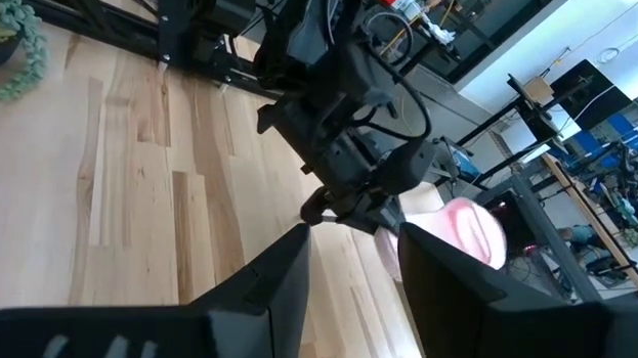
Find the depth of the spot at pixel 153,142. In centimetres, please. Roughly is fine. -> It's roughly 47 centimetres from the lens.
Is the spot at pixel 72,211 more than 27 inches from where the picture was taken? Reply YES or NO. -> NO
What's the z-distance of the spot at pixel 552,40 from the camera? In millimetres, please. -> That's 4153 millimetres.
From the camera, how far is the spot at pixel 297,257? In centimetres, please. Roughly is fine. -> It's about 8 centimetres away.
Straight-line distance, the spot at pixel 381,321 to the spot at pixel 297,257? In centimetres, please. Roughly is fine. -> That's roughly 51 centimetres.
